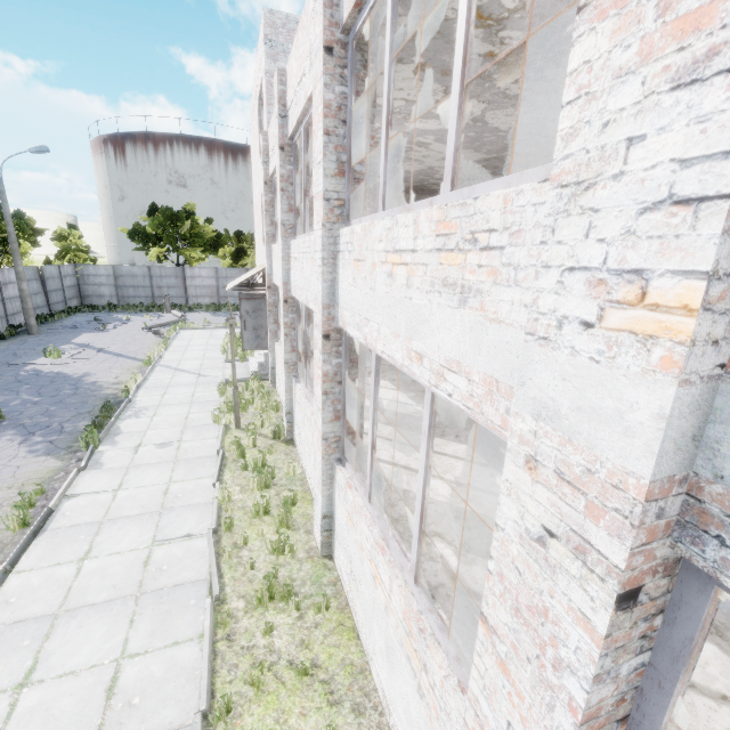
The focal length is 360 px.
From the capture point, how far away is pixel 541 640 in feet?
5.19

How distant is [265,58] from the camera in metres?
11.8

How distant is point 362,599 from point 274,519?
2.57 metres

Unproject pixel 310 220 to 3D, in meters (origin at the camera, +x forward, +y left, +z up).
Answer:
(13.88, 2.06, 5.49)

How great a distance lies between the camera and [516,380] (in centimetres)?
191

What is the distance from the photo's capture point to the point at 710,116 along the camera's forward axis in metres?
0.93

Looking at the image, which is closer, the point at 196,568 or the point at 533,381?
the point at 533,381

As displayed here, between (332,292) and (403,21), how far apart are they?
3464mm

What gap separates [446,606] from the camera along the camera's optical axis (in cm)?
423

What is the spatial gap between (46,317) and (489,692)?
109 feet

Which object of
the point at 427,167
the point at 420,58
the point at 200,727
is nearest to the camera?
the point at 200,727

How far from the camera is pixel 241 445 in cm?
927

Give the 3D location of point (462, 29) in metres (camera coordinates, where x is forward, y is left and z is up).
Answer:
(2.35, -0.63, 2.16)

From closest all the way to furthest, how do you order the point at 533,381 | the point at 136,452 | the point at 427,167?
the point at 533,381, the point at 136,452, the point at 427,167

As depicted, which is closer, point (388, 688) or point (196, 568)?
point (388, 688)

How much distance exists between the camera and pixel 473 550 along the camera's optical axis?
507 centimetres

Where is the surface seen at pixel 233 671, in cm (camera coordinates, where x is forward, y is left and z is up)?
(458, 165, -384)

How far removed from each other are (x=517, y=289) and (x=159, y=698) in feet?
19.2

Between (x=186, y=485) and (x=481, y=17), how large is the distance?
9.60 meters

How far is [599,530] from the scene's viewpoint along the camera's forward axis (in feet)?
4.23

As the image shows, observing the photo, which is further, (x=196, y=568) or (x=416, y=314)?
(x=196, y=568)

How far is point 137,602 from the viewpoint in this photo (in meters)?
5.43

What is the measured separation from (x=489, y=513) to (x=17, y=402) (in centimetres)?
1517
